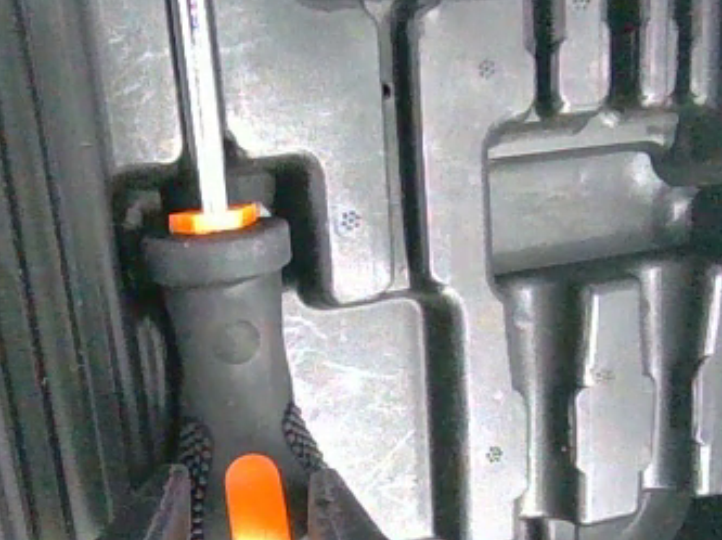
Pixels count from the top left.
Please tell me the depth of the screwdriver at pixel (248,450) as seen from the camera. 14 centimeters
